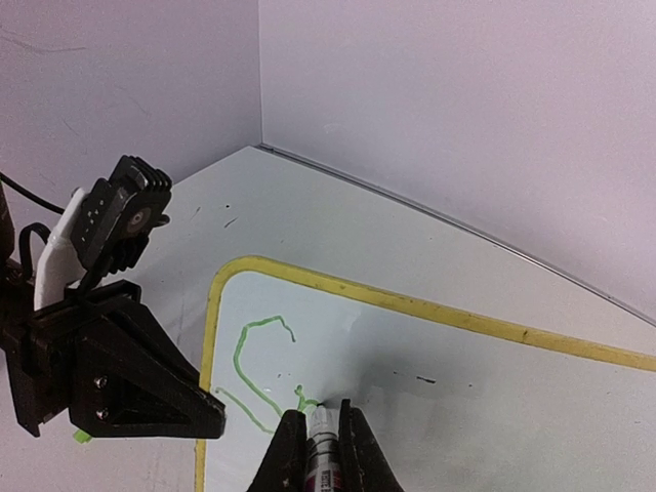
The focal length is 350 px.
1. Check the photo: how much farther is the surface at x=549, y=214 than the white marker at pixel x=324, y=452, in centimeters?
34.9
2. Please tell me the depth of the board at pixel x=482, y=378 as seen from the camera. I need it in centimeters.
12.5
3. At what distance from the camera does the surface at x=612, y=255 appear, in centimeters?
38.2
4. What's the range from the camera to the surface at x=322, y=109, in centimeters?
57.0
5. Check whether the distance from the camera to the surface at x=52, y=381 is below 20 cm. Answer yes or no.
Yes.
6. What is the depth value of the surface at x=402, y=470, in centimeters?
13.1
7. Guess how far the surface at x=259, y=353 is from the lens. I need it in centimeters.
15.1
